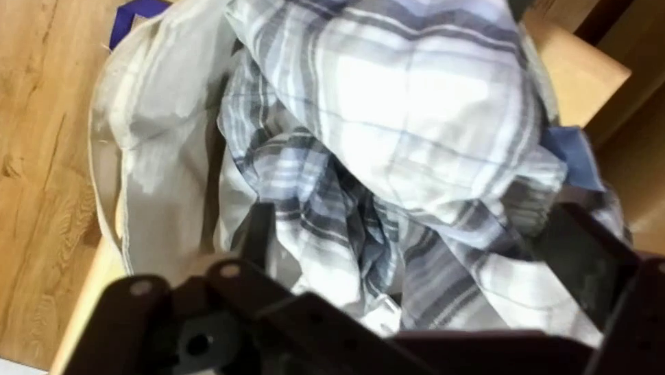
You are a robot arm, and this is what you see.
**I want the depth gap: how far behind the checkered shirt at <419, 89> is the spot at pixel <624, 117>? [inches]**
23 inches.

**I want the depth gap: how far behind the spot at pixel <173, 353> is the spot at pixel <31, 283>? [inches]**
48 inches.

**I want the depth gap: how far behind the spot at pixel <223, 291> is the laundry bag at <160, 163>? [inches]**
8 inches.

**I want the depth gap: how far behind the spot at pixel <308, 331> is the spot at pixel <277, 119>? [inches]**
9 inches.

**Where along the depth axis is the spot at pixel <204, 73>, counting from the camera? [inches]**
13 inches.

